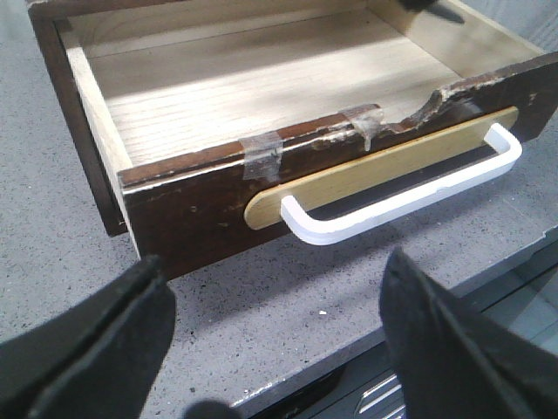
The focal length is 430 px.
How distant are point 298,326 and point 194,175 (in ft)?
0.64

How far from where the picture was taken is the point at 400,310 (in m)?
0.10

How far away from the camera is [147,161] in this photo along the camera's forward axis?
0.965ft

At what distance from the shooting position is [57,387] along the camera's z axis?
6.5cm

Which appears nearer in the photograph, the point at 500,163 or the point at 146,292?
the point at 146,292

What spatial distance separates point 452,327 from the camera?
0.265 feet

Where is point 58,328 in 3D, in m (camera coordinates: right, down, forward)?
(-0.038, 0.024, 0.075)

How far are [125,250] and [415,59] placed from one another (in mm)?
318

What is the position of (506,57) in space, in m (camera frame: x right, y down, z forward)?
(0.180, -0.105, 0.341)

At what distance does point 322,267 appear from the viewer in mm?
378

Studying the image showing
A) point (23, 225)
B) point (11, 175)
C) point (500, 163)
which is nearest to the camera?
point (500, 163)

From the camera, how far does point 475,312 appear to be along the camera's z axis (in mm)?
84

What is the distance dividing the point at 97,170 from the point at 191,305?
0.429 feet

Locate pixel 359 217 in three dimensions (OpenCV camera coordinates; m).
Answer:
(0.042, 0.015, 0.225)

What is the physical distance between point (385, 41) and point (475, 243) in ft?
0.70

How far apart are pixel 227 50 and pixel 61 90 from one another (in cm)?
15.8

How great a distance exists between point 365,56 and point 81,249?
313 millimetres

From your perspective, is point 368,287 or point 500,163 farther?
point 368,287

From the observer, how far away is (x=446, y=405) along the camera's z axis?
0.08 m

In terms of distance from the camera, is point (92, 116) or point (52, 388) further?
point (92, 116)

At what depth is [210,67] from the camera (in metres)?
0.38

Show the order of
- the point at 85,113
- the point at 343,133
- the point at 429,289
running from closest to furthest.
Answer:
the point at 429,289, the point at 343,133, the point at 85,113

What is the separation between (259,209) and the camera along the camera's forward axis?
8.83 inches
